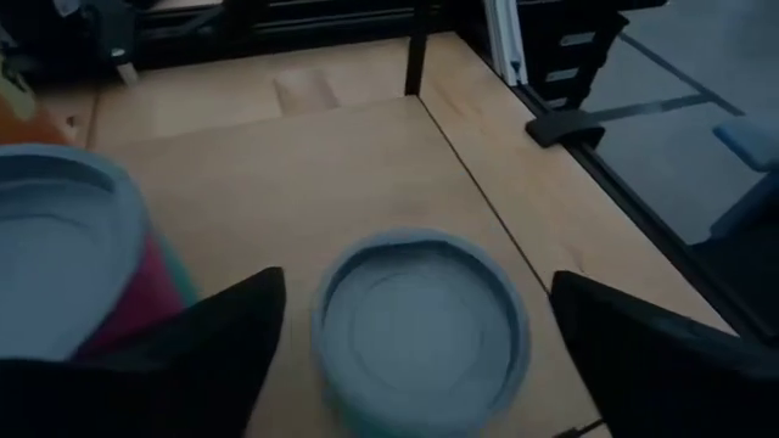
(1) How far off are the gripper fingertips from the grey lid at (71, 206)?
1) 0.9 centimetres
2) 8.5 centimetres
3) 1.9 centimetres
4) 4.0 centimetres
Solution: 2)
